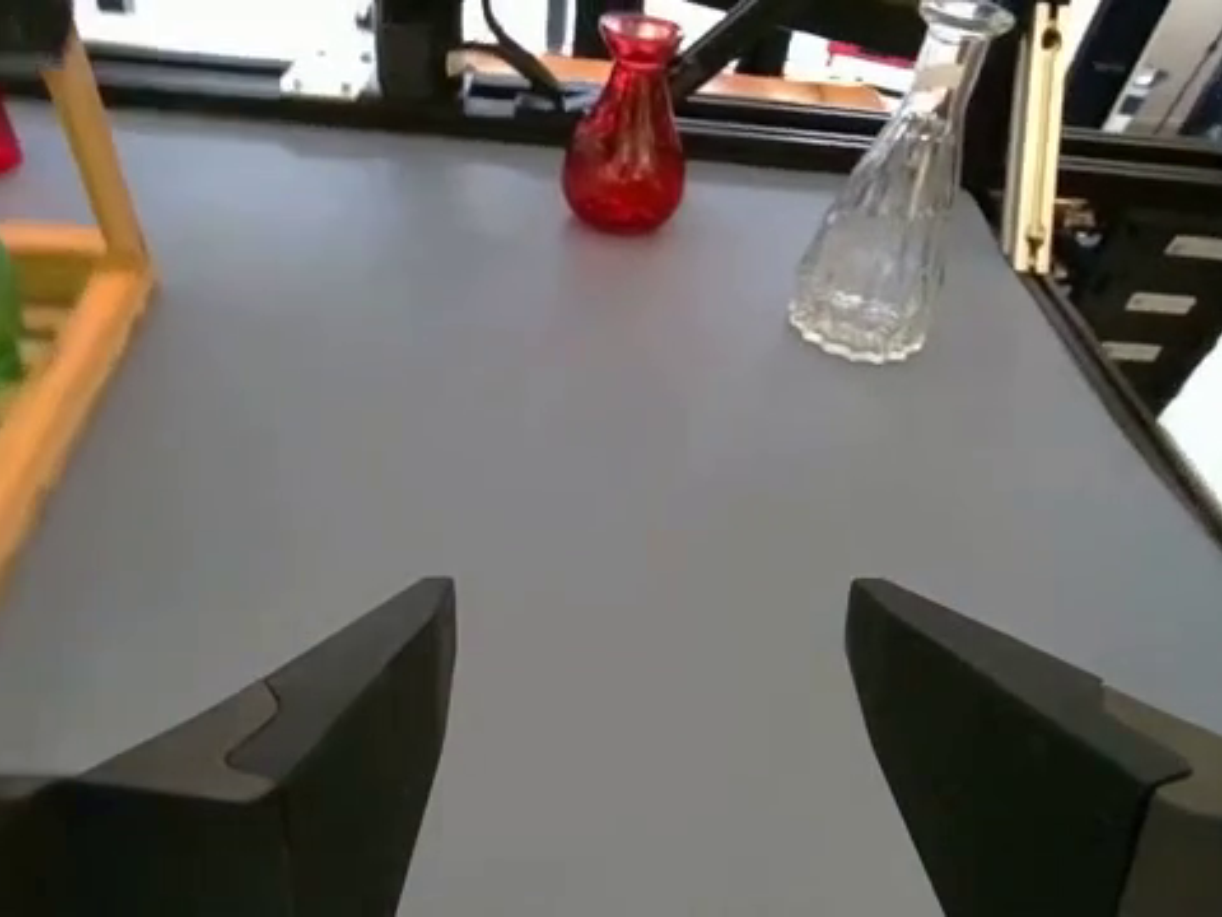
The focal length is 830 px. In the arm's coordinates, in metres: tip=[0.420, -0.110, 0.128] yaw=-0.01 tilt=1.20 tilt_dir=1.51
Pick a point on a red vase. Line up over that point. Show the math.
Red vase: pixel (625, 156)
Spot straight below the gripper: below the picture
Gap right in the picture ≈ 0.027 m
Gap up in the picture ≈ 0.365 m
Picture right, in the arm's axes = (cos(yaw), sin(yaw)) = (cos(-0.01), sin(-0.01)) = (1.000, -0.010)
Picture up, in the arm's axes = (-sin(yaw), cos(yaw)) = (0.010, 1.000)
Move = gap right * picture right + gap up * picture up = 0.027 * (1.000, -0.010) + 0.365 * (0.010, 1.000) = (0.031, 0.365) m
New position = tip + move = (0.420, -0.110) + (0.031, 0.365) = (0.451, 0.255) m
Distance to move = sqrt(0.031^2 + 0.365^2) = 0.366 m
Lined up before moving (within 0.02 m)? 0.366 >= 0.02, so no
